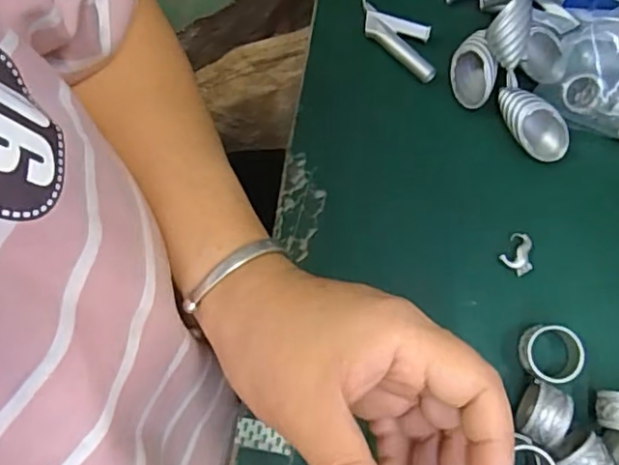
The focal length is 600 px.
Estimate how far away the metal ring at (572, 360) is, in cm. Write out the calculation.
Edges: (517, 353), (585, 353)
Physical size ≈ 3.4 cm
Size in pixels = 585 - 517 = 68 px
Distance from the camera = focal length · physical size / size in pixels = 600 · 3.4 / 68 = 30.0 cm
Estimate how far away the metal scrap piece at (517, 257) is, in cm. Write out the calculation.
Edges: (517, 232), (517, 277)
Physical size ≈ 2.4 cm
Size in pixels = 277 - 232 = 45 px
Distance from the camera = focal length · physical size / size in pixels = 600 · 2.4 / 45 = 32.0 cm
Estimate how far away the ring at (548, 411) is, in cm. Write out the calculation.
Edges: (562, 390), (534, 443)
Physical size ≈ 2.8 cm
Size in pixels = √((562 - 534)² + (443 - 390)²) = 60 px
Distance from the camera = focal length · physical size / size in pixels = 600 · 2.8 / 60 = 28.0 cm
